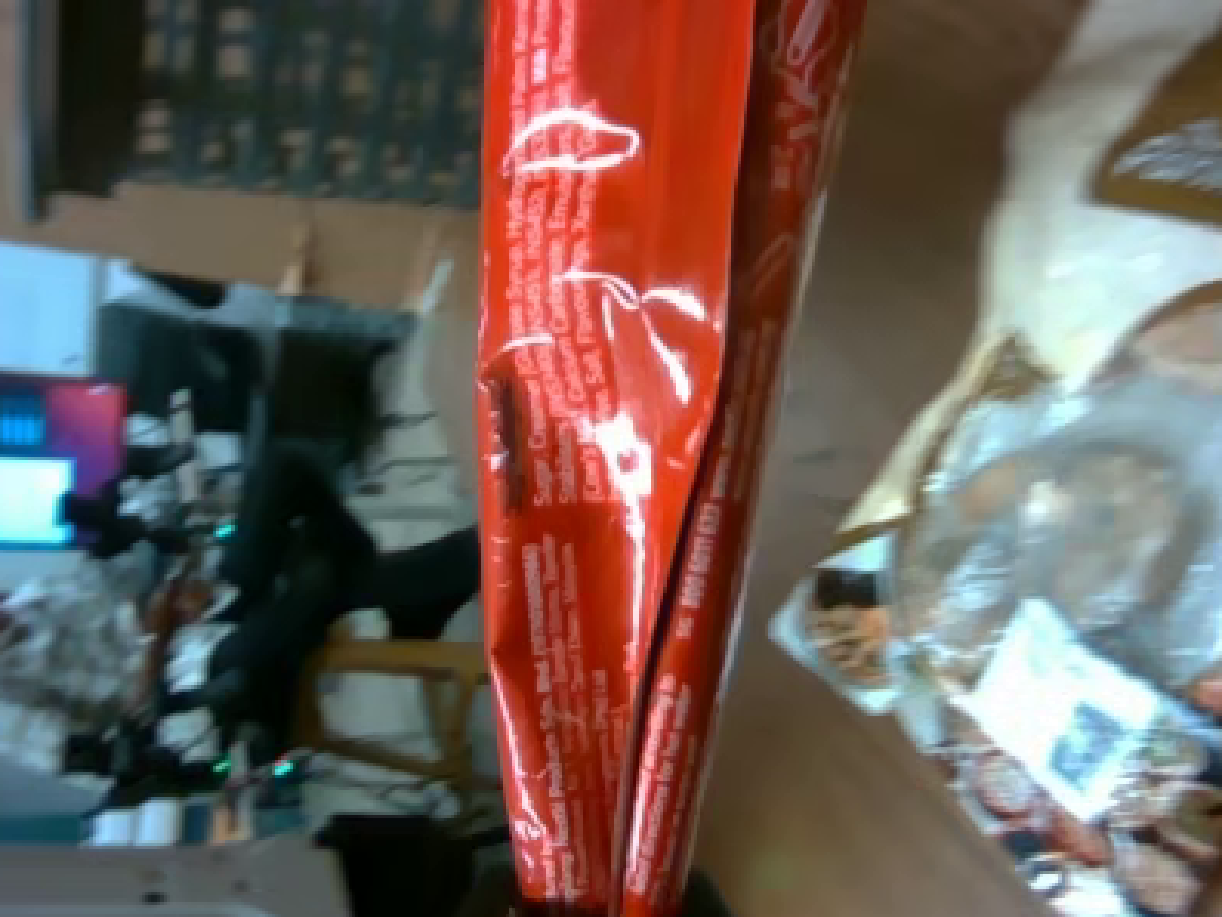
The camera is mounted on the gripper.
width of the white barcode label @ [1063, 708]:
4 centimeters
